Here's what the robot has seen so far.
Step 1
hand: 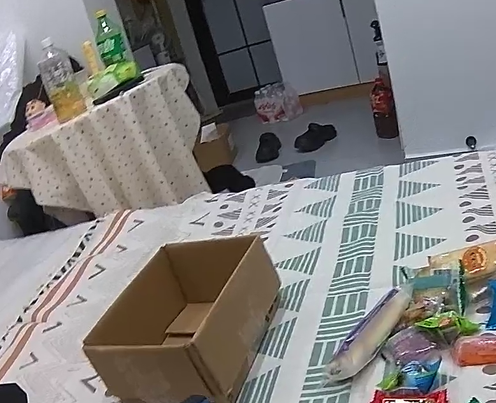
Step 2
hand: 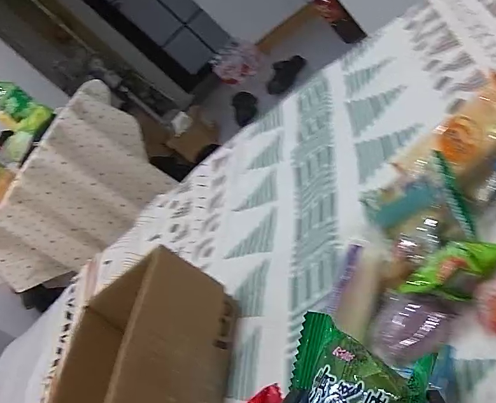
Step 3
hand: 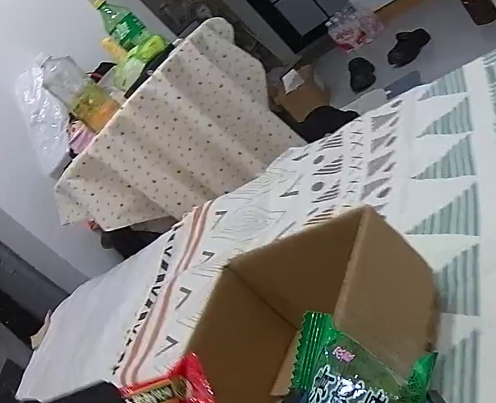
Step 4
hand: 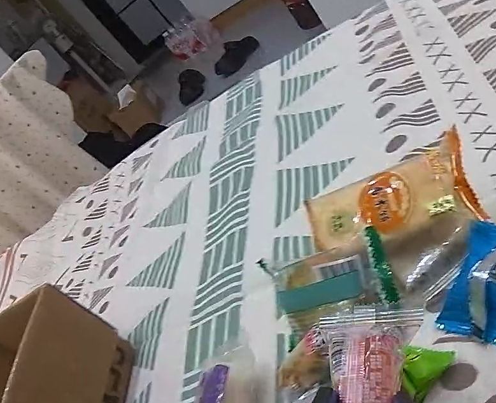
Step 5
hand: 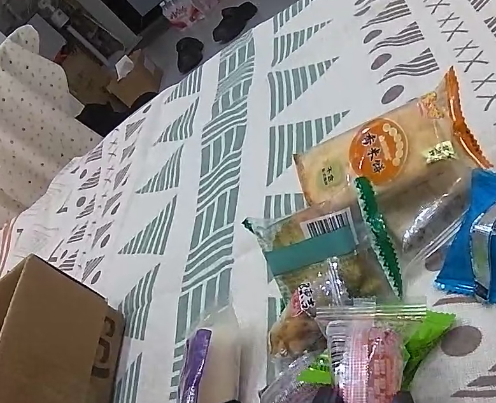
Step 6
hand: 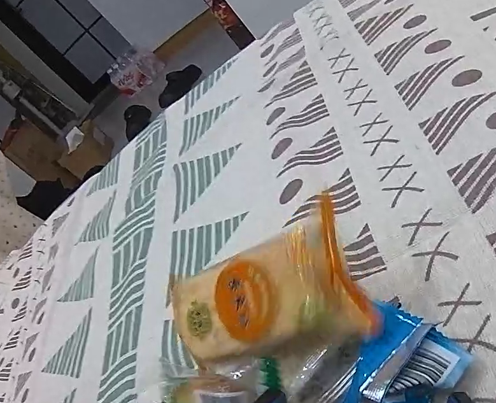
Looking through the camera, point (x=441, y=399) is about 5.4 in away.
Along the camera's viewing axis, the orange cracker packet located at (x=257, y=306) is 6.7 in out.
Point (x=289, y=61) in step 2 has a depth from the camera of 84.3 in.
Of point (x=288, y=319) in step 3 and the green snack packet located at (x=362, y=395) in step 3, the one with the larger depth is point (x=288, y=319) in step 3.
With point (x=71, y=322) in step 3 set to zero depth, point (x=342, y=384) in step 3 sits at -41.2 in.
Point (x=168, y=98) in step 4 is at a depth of 92.6 in.
